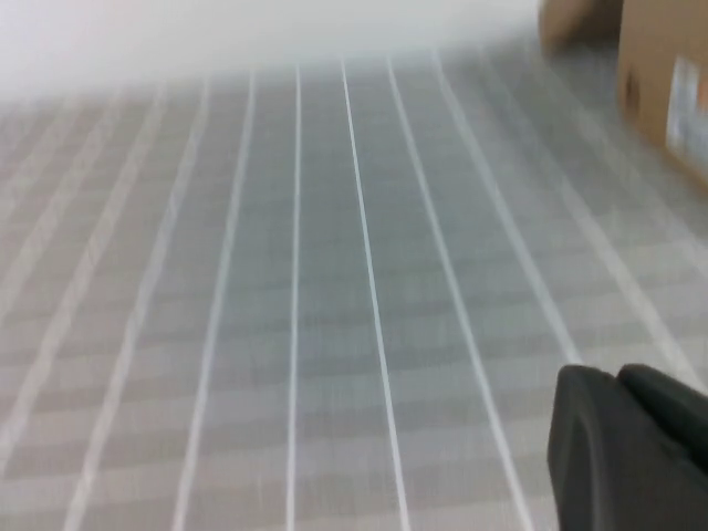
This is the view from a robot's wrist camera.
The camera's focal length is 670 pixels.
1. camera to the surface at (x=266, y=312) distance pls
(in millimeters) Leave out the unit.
379
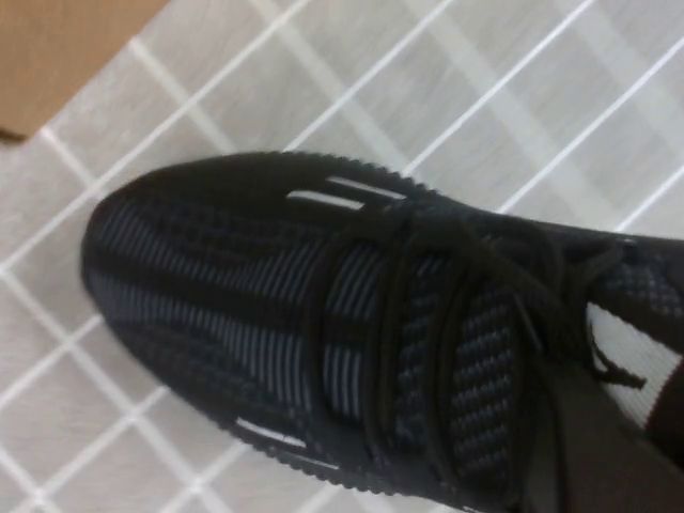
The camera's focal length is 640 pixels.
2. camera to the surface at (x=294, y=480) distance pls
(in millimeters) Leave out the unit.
263
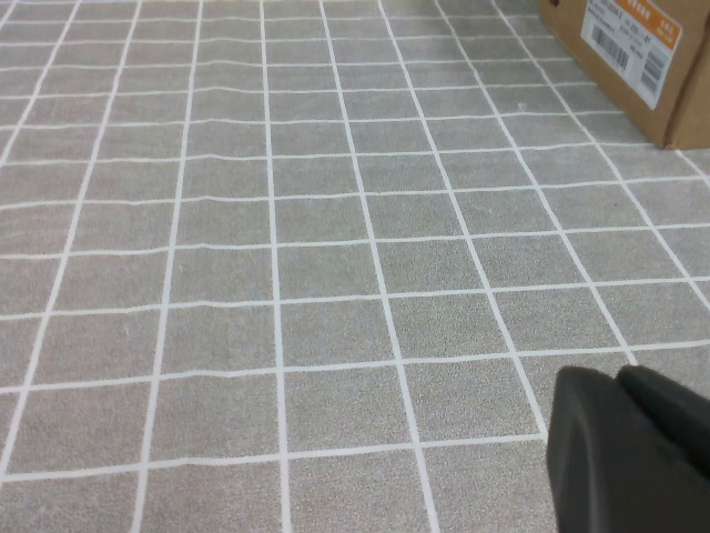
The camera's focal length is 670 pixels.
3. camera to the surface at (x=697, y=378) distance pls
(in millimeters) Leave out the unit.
263
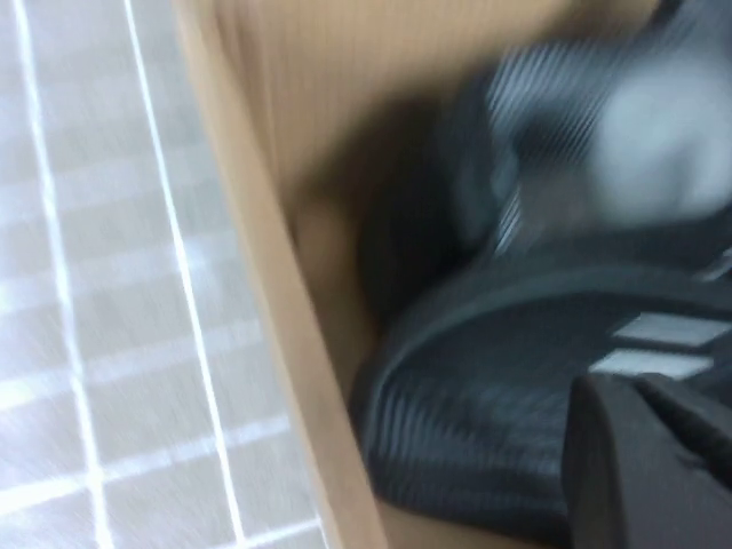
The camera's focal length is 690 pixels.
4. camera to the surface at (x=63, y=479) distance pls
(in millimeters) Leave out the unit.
280
